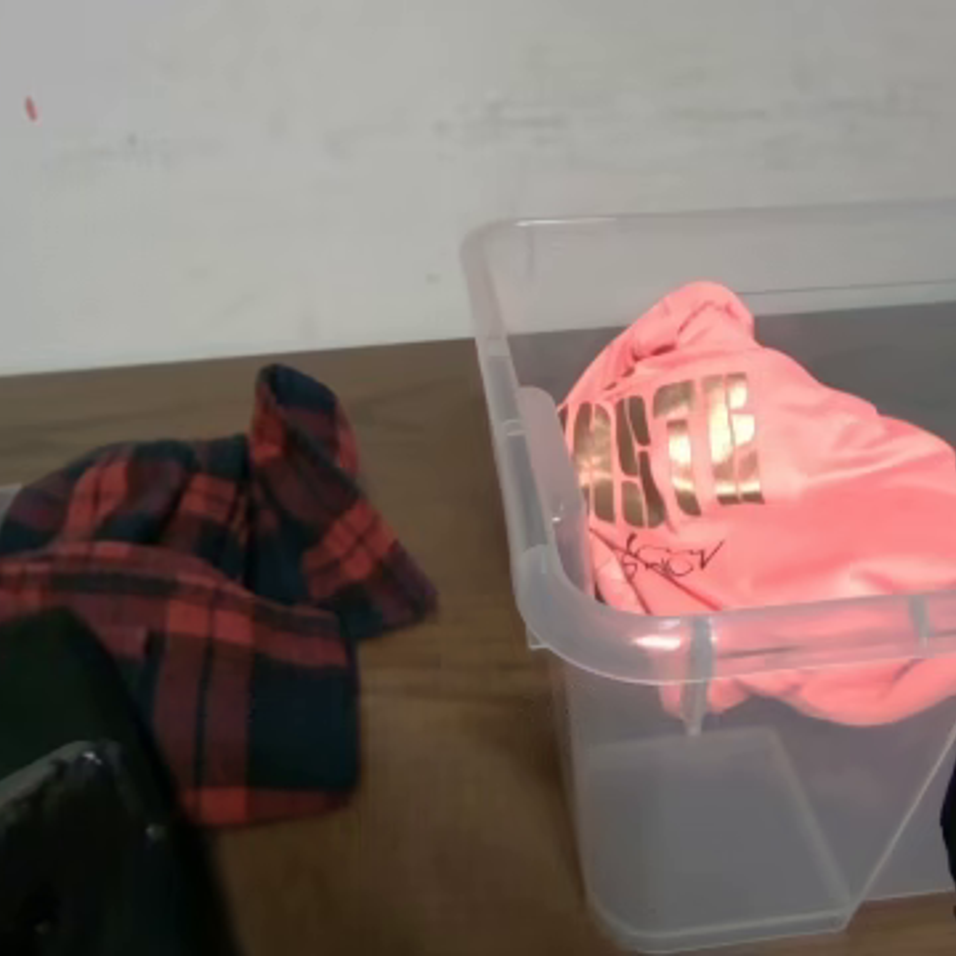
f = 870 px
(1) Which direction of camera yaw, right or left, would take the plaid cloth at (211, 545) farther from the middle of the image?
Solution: right
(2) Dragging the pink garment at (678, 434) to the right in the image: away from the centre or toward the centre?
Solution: away from the centre
